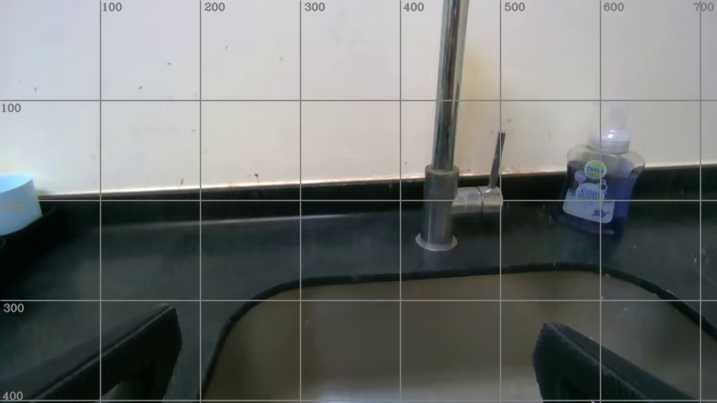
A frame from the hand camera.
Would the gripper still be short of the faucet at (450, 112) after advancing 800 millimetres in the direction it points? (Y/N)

N

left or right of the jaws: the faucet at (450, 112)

right

